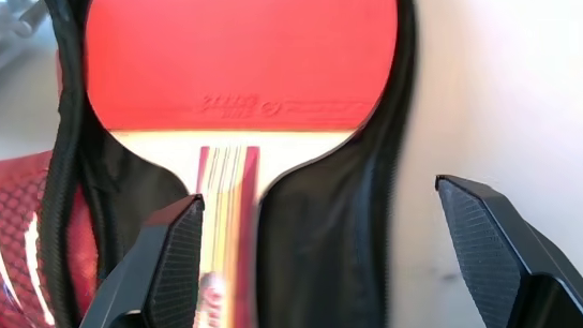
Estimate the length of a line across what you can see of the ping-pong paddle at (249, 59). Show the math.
True size ≈ 14.1 cm
Edges: (87, 59), (392, 59)
Size in pixels = 392 − 87 = 305 px
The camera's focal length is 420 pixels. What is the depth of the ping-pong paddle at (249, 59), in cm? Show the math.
Distance from the camera = focal length × true size ÷ size in pixels = 420 × 14.1 ÷ 305 = 19.4 cm
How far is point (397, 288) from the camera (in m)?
0.19
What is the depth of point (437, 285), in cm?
18.6
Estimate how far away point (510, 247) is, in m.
0.09
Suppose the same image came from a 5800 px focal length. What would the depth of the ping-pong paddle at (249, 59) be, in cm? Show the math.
Distance from the camera = focal length × true size ÷ size in pixels = 5800 × 14.1 ÷ 305 = 268.1 cm
